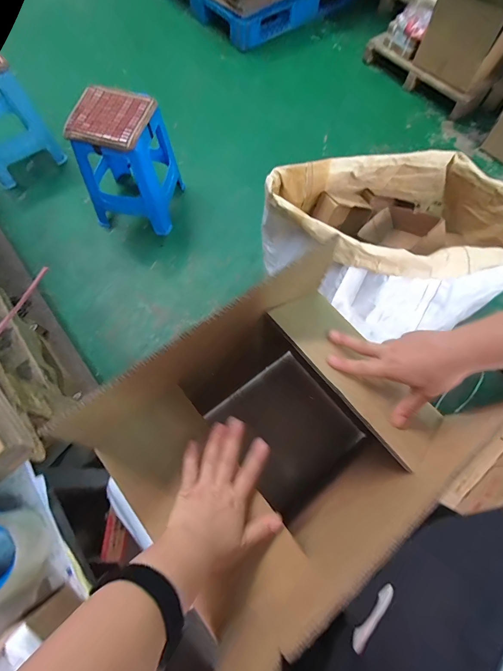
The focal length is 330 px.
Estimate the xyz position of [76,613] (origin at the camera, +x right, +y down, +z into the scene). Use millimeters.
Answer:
(-121, 193, 226)

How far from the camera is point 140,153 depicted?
126.3cm

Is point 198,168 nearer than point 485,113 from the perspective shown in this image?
Yes

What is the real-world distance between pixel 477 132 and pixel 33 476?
8.071 ft

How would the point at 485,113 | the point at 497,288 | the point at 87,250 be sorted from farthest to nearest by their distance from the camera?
1. the point at 485,113
2. the point at 87,250
3. the point at 497,288

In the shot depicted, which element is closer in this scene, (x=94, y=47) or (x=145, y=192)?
(x=145, y=192)

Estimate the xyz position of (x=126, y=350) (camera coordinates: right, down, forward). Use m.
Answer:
(-0.509, 0.062, 1.343)

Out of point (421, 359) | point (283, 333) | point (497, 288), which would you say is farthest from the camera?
point (497, 288)

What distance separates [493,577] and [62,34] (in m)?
2.630

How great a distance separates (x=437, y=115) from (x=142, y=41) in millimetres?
1783

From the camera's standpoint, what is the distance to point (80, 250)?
5.270 feet

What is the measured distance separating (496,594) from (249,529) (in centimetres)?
23.6

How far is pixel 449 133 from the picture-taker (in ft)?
6.046

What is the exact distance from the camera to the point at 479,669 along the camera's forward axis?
203mm

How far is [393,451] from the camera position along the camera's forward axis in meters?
0.395

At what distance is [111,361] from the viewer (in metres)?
1.331

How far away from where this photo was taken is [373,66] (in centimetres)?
205.6

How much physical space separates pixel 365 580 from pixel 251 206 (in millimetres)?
1703

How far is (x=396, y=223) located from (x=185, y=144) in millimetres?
1141

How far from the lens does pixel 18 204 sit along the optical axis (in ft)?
5.425

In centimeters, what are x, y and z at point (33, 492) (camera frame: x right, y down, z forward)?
(-30.0, 21.6, 45.1)

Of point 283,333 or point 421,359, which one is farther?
point 283,333

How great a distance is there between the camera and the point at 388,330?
3.039ft
